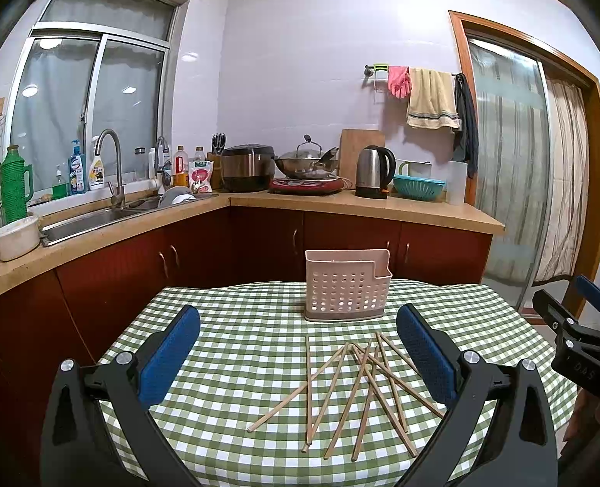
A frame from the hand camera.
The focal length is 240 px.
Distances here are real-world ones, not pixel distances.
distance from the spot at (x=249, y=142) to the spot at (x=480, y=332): 63.4 inches
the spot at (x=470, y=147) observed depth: 36.5 inches
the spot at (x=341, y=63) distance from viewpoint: 44.3 inches
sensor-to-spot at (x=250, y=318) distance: 19.8 inches
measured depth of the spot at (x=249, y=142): 59.3 inches
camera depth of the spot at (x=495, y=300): 20.1 inches
